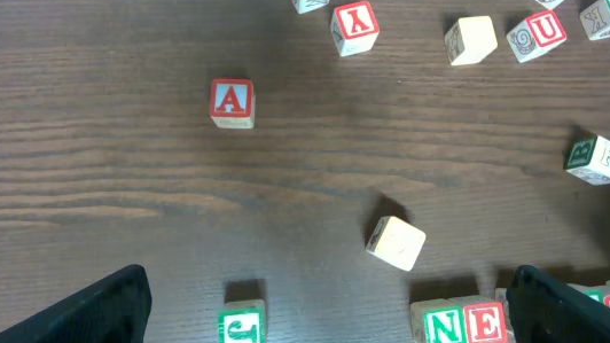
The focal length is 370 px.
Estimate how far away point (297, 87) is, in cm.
31.7
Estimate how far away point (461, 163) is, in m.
0.320
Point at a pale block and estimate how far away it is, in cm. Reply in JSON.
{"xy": [469, 36], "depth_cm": 30.9}
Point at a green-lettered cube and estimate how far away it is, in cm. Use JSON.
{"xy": [243, 326], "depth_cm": 24.8}
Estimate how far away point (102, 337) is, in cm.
7.9
